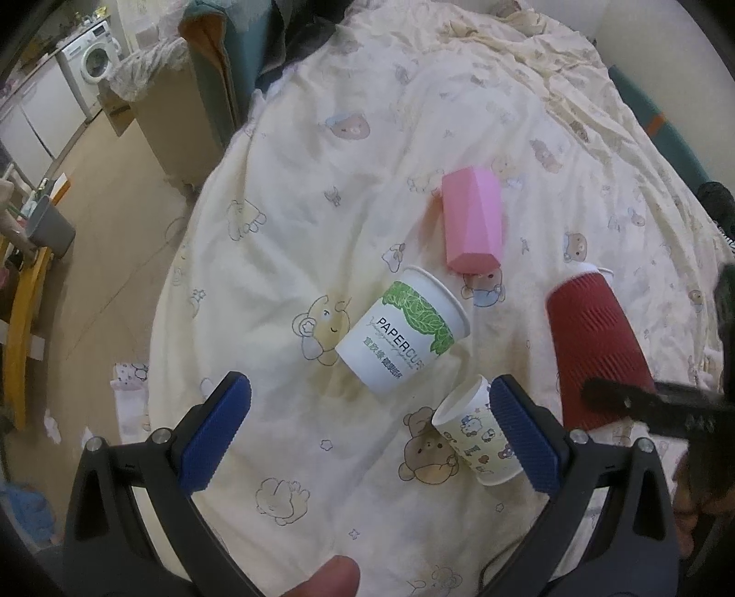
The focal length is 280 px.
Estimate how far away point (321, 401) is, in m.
0.21
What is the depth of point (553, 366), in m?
0.25
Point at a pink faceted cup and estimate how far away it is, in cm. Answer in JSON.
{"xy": [473, 221], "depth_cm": 24.2}
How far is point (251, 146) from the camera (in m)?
0.24
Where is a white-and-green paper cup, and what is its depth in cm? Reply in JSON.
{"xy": [404, 329], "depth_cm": 18.5}
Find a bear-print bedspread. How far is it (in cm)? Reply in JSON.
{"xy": [299, 230], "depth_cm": 23.0}
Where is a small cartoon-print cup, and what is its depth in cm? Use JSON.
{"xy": [478, 436], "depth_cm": 16.9}
